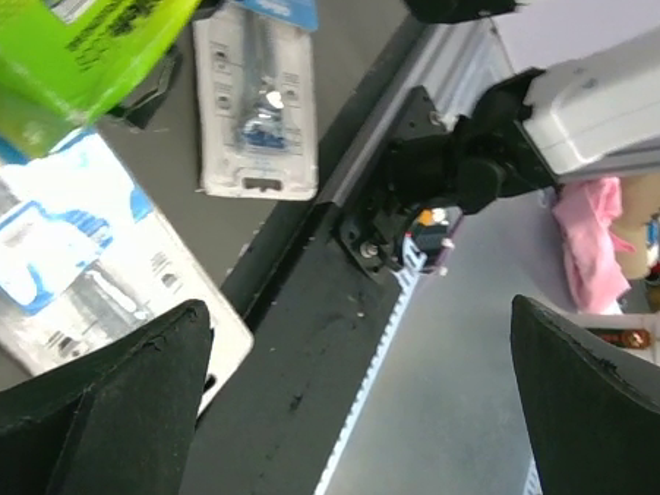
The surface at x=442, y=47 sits 59.2 centimetres from the camera.
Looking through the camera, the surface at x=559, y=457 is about 10.9 centimetres away.
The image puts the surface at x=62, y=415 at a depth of 7.9 centimetres.
